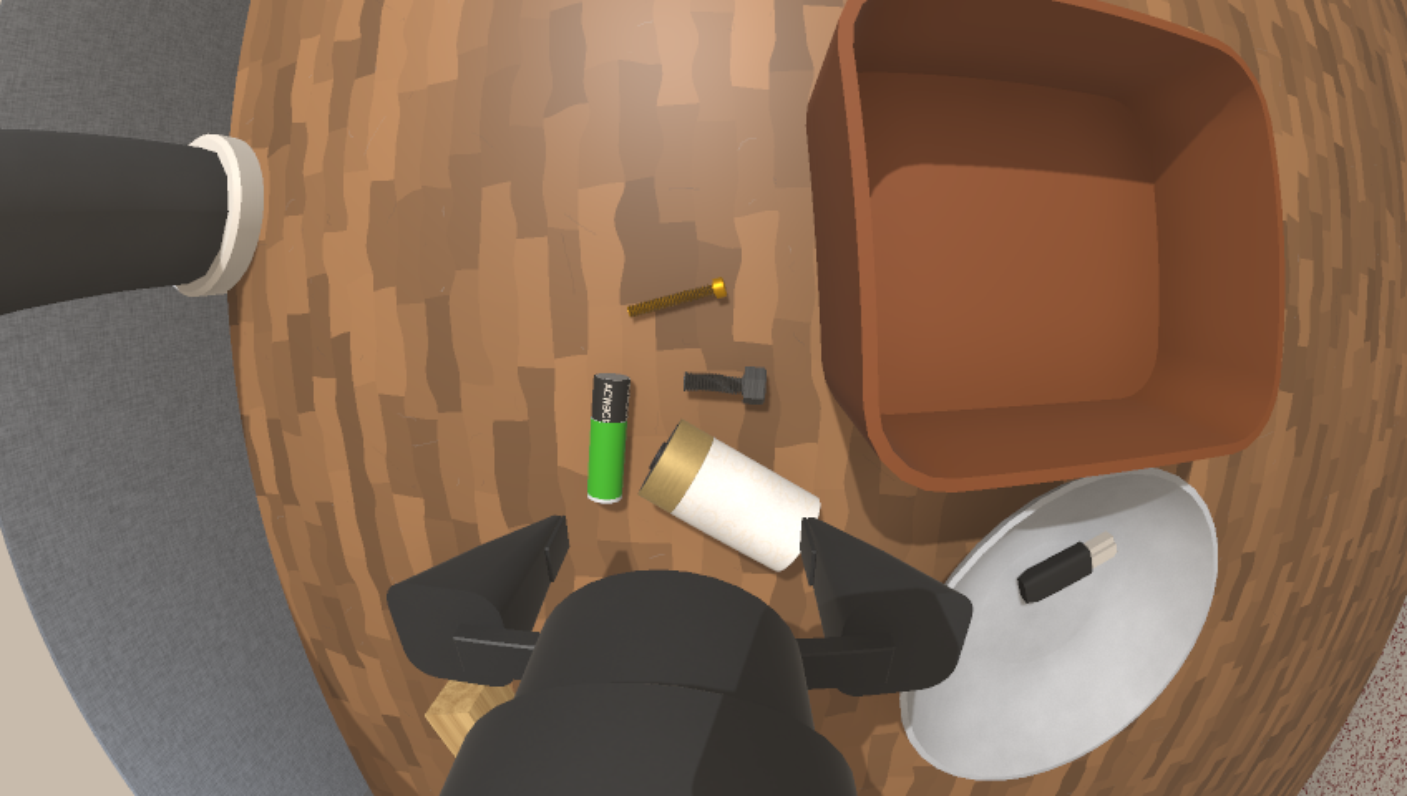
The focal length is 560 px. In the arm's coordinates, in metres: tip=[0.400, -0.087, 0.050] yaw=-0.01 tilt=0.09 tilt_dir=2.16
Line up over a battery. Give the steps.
Battery: at (729, 496)
Going straight down, the gripper lands at: (689, 506)
Offset right in the image ≈ 0.014 m
Offset up in the image ≈ 0.004 m
Image right, in the arm's axes = (cos(yaw), sin(yaw)) = (cos(-0.01), sin(-0.01)) = (1.000, -0.010)
Image up, in the arm's axes = (-sin(yaw), cos(yaw)) = (0.010, 1.000)
Move = offset right * image right + offset up * image up = 0.014 * (1.000, -0.010) + 0.004 * (0.010, 1.000) = (0.014, 0.004) m
New position = tip + move = (0.400, -0.087) + (0.014, 0.004) = (0.414, -0.083) m
Distance to move = sqrt(0.014^2 + 0.004^2) = 0.015 m
Already lined up (within 0.02 m)? 0.015 < 0.02, so yes
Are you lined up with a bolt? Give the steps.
Bolt: at (732, 383)
Going straight down, the gripper lands at: (689, 506)
Offset right in the image ≈ 0.015 m
Offset up in the image ≈ 0.039 m
Image right, in the arm's axes = (cos(yaw), sin(yaw)) = (cos(-0.01), sin(-0.01)) = (1.000, -0.010)
Image up, in the arm's axes = (-sin(yaw), cos(yaw)) = (0.010, 1.000)
Move = offset right * image right + offset up * image up = 0.015 * (1.000, -0.010) + 0.039 * (0.010, 1.000) = (0.015, 0.039) m
New position = tip + move = (0.400, -0.087) + (0.015, 0.039) = (0.415, -0.048) m
Distance to move = sqrt(0.015^2 + 0.039^2) = 0.042 m
Lined up (within 0.02 m)? 0.042 >= 0.02, so no
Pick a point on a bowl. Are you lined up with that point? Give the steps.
Bowl: at (1074, 639)
Going straight down, the gripper lands at: (689, 506)
Offset right in the image ≈ 0.196 m
Offset up in the image ≈ -0.094 m
Image right, in the arm's axes = (cos(yaw), sin(yaw)) = (cos(-0.01), sin(-0.01)) = (1.000, -0.010)
Image up, in the arm's axes = (-sin(yaw), cos(yaw)) = (0.010, 1.000)
Move = offset right * image right + offset up * image up = 0.196 * (1.000, -0.010) + (-0.094) * (0.010, 1.000) = (0.195, -0.096) m
New position = tip + move = (0.400, -0.087) + (0.195, -0.096) = (0.595, -0.183) m
Distance to move = sqrt(0.195^2 + (-0.096)^2) = 0.217 m
Lined up (within 0.02 m)? 0.217 >= 0.02, so no
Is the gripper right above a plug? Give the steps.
Plug: at (1066, 567)
Going straight down, the gripper lands at: (689, 506)
Offset right in the image ≈ 0.166 m
Offset up in the image ≈ -0.040 m
Image right, in the arm's axes = (cos(yaw), sin(yaw)) = (cos(-0.01), sin(-0.01)) = (1.000, -0.010)
Image up, in the arm's axes = (-sin(yaw), cos(yaw)) = (0.010, 1.000)
Move = offset right * image right + offset up * image up = 0.166 * (1.000, -0.010) + (-0.040) * (0.010, 1.000) = (0.166, -0.042) m
New position = tip + move = (0.400, -0.087) + (0.166, -0.042) = (0.566, -0.129) m
Distance to move = sqrt(0.166^2 + (-0.042)^2) = 0.171 m
Lined up (within 0.02 m)? 0.171 >= 0.02, so no
